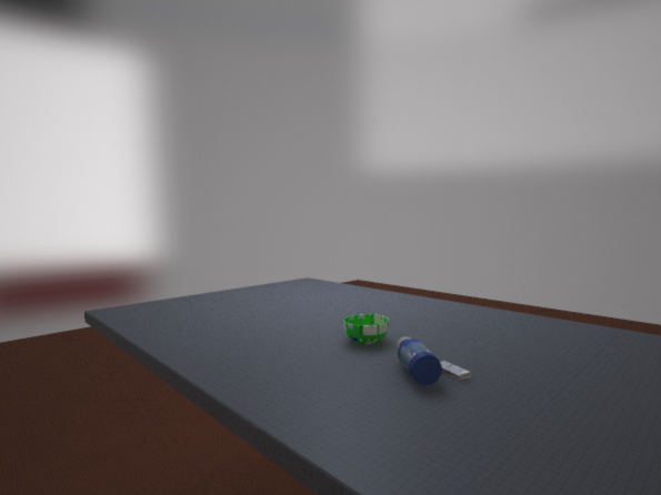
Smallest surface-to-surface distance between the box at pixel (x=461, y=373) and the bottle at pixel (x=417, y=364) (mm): 10 millimeters
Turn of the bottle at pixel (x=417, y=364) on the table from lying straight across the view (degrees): 85°
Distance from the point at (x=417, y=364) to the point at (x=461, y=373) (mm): 74 millimeters
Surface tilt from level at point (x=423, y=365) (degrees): 90°
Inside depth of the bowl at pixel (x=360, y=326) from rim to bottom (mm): 35 millimeters
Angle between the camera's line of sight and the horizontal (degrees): 5°
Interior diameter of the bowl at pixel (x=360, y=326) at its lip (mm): 82 millimeters
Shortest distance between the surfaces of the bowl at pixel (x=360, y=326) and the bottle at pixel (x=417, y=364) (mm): 67 millimeters
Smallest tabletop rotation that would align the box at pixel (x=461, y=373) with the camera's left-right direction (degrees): 62°
